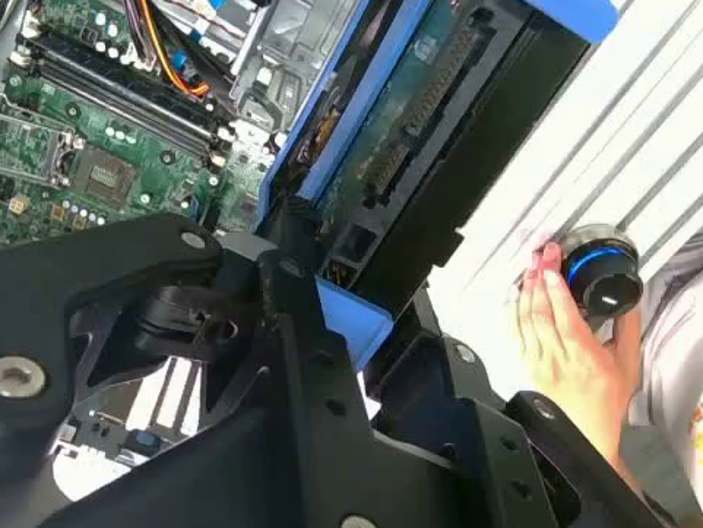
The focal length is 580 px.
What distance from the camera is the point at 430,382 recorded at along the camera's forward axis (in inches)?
4.81

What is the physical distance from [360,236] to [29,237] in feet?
1.42

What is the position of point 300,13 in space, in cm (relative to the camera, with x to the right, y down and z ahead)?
(-2.4, -11.5, 26.9)

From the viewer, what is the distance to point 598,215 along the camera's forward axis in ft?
1.63

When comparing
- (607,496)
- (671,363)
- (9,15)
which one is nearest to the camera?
(607,496)

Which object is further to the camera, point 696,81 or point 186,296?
point 696,81

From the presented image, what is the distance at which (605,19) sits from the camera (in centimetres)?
10.1

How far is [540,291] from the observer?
490 millimetres

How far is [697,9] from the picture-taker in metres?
0.42

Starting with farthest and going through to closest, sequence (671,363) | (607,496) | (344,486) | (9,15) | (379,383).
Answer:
(671,363), (9,15), (379,383), (607,496), (344,486)

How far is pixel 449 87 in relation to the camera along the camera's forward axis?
11.2 cm

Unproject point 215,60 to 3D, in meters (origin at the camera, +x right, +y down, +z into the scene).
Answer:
(-0.083, -0.124, 0.354)

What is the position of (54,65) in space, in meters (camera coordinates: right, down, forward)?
(-0.206, -0.138, 0.391)

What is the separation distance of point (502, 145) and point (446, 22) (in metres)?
0.03

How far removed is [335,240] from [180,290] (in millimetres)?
42

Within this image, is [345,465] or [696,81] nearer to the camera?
[345,465]

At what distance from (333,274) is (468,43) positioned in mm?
54

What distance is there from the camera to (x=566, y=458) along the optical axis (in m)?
0.11

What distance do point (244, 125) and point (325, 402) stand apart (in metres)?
0.30

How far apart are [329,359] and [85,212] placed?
0.42 metres

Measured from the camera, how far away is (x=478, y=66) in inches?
4.22

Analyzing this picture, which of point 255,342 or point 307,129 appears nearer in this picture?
point 255,342

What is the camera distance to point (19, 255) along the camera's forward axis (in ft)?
0.26
